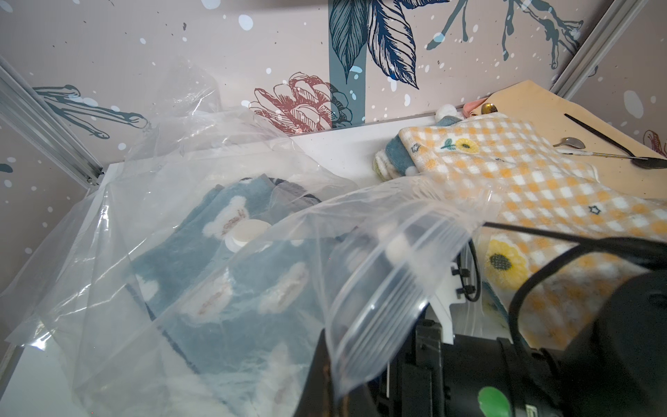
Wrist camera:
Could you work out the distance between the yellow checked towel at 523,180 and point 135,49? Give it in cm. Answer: Looks like 64.0 centimeters.
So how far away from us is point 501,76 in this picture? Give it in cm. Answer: 61.8 centimeters.
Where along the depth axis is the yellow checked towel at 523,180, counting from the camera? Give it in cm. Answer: 31.3 centimeters or so.
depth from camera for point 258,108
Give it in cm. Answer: About 52.4 centimeters.
